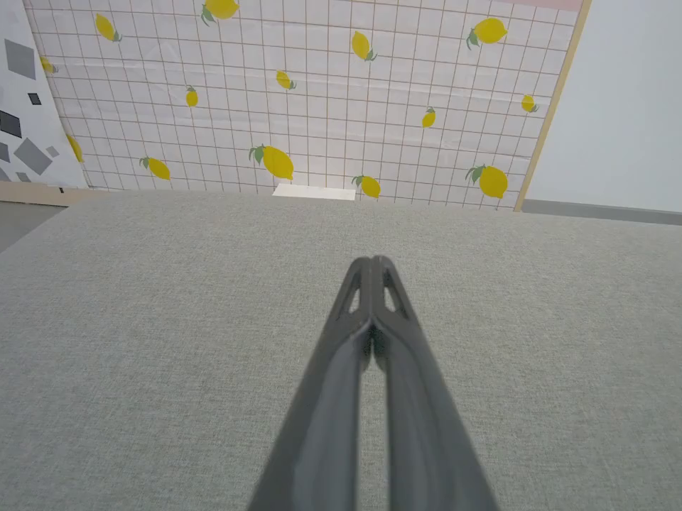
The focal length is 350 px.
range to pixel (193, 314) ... 10.7 in
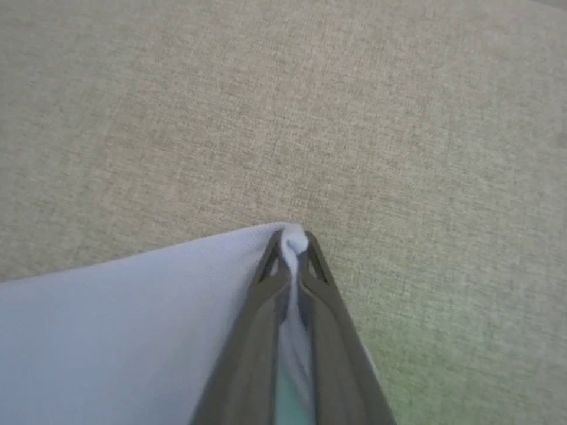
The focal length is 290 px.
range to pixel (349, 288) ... 3.9 in
